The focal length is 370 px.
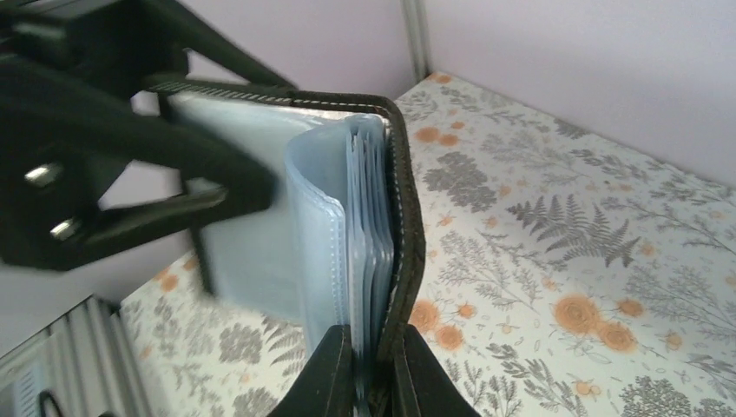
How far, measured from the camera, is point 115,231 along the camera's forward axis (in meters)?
0.12

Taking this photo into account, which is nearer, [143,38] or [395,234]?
[395,234]

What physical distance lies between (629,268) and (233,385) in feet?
1.61

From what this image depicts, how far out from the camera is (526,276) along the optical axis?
451 millimetres

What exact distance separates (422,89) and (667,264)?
0.49 meters

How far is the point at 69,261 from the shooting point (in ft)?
0.40

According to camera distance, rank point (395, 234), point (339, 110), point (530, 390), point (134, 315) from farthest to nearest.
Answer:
point (134, 315)
point (530, 390)
point (339, 110)
point (395, 234)

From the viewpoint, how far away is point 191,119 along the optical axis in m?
0.13

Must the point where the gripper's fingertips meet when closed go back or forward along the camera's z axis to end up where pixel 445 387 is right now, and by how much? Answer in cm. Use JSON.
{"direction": "back", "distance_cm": 3.4}

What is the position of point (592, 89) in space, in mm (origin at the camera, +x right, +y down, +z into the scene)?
(317, -173, 526)

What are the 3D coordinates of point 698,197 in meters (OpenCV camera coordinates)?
(0.410, -0.018, 0.459)

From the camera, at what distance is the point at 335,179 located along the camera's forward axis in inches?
3.80

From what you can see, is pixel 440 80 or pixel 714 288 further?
pixel 440 80

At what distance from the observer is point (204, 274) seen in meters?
0.17

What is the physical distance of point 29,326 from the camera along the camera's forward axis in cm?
56.4

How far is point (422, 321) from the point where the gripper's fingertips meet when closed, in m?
0.37

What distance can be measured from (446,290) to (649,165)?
13.07 inches

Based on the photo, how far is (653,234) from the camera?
0.45m

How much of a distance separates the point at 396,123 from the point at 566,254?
17.04 inches

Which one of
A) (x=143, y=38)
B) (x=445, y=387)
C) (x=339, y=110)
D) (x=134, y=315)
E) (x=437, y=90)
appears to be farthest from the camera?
(x=437, y=90)

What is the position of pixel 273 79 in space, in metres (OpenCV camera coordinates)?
(-0.046, -0.064, 0.179)

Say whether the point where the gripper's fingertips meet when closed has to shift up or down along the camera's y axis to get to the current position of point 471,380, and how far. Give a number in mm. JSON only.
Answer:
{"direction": "down", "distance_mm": 146}

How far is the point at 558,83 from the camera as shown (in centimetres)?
56.2

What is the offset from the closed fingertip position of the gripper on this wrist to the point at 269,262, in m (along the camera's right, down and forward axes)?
(-0.041, -0.014, 0.052)

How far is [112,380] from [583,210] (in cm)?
66.7

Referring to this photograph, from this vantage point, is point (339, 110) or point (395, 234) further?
point (339, 110)

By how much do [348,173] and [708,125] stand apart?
543mm
